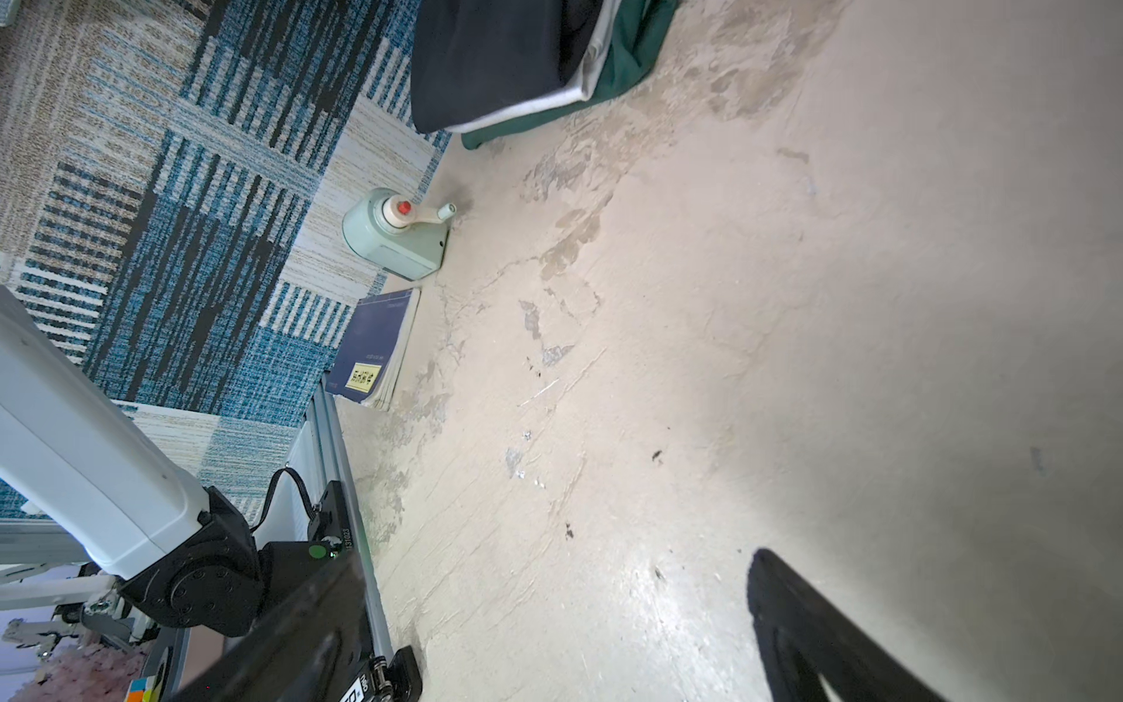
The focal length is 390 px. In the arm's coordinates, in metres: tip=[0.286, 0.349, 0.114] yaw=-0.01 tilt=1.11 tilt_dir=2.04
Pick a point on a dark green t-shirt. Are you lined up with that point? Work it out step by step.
Dark green t-shirt: pixel (633, 54)
Going straight down, the gripper lands at: (717, 562)
Error right in the image: about 0.006 m (measured parallel to the ground, though from here the point appears left of the landing spot)
Error up in the image: about 0.288 m
Image right, in the arm's axes = (cos(yaw), sin(yaw)) = (cos(-0.01), sin(-0.01)) = (1.000, -0.010)
Image up, in the arm's axes = (-sin(yaw), cos(yaw)) = (0.010, 1.000)
Move = error right * image right + error up * image up = 0.006 * (1.000, -0.010) + 0.288 * (0.010, 1.000) = (0.009, 0.288) m
New position = tip + move = (0.286, 0.349) + (0.009, 0.288) = (0.295, 0.637) m
Length of the move = sqrt(0.009^2 + 0.288^2) = 0.288 m
Lined up (within 0.02 m)? 0.288 >= 0.02, so no
